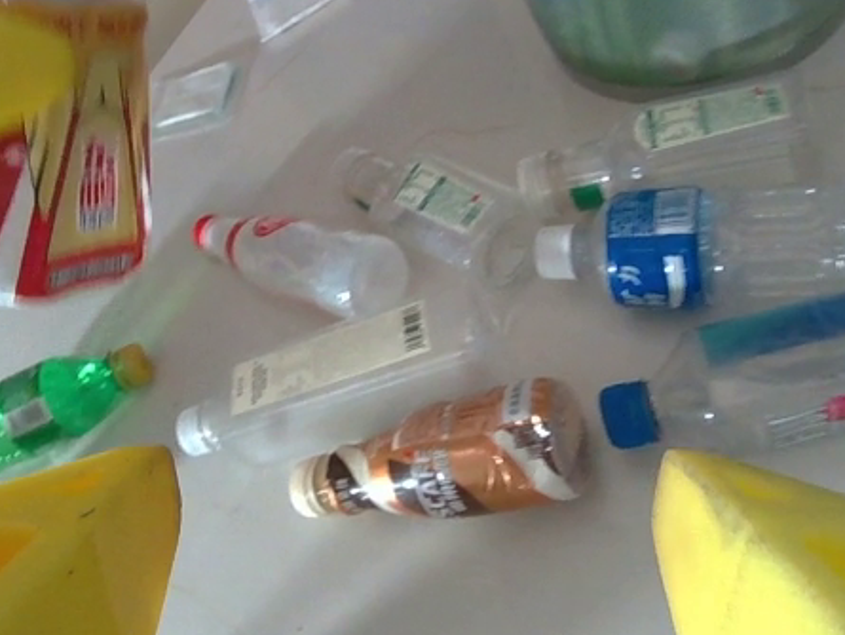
Q1. With a dark bar growing down from the image's top, would the brown bottle at (439, 468) stay uncovered longer than the blue-capped bottle at (809, 371)?
A1. yes

Q2. To touch the red-labelled bottle at (40, 170), would the camera have to travel farther than the barcode bottle at (325, 371) is from it?
A2. no

Q3. Splitting the picture with one vertical line so the brown bottle at (439, 468) and the red-labelled bottle at (40, 170) land on different sides, which side gets the brown bottle at (439, 468): left or right?
A3. right

Q4. Would the red-labelled bottle at (40, 170) need a longer hook than the brown bottle at (439, 468) to pull it in to the camera?
A4. no

Q5. Splitting the image with a vertical line between the blue-capped bottle at (809, 371) and the red-labelled bottle at (40, 170), is the blue-capped bottle at (809, 371) in the right or left part?
A5. right

Q6. Wedging a spacer between the brown bottle at (439, 468) and the blue-labelled bottle at (695, 240), should it be placed just right or left of the brown bottle at (439, 468) in the image?
A6. right

